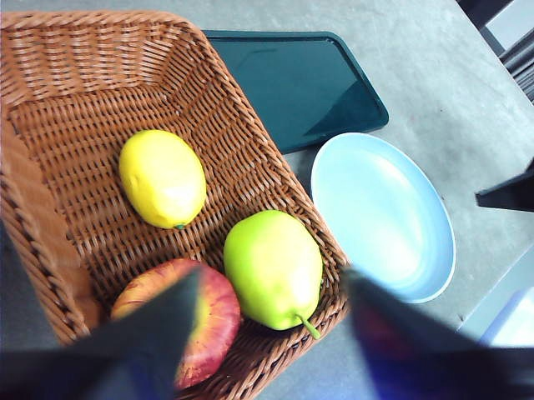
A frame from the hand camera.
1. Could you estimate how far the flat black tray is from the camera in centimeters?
46 cm.
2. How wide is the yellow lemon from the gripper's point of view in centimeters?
6 cm.
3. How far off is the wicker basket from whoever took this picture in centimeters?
30 cm.
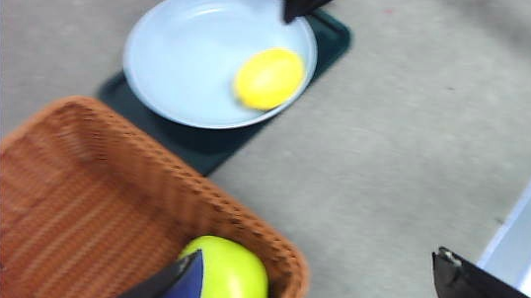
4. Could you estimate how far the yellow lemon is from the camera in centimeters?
47 cm.
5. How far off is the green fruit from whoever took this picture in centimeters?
32 cm.
